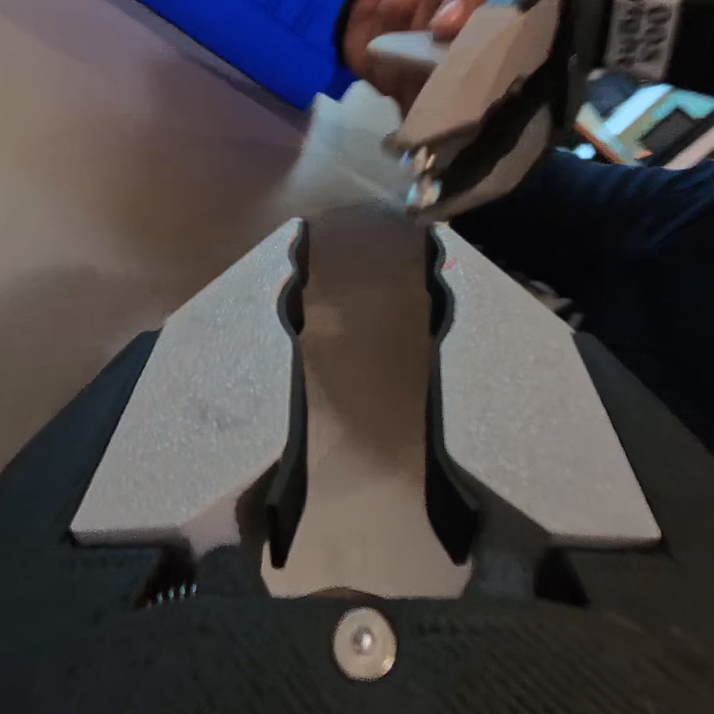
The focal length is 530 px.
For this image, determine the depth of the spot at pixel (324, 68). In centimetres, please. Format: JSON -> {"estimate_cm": 37.4}
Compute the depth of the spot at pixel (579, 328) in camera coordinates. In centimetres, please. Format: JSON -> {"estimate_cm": 42.5}
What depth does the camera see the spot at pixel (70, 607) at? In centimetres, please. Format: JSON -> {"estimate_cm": 6.2}
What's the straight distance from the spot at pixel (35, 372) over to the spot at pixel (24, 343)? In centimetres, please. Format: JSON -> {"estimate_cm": 1.1}
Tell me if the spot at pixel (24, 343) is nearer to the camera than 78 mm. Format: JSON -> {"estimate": false}
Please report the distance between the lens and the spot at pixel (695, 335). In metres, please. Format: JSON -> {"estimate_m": 0.344}
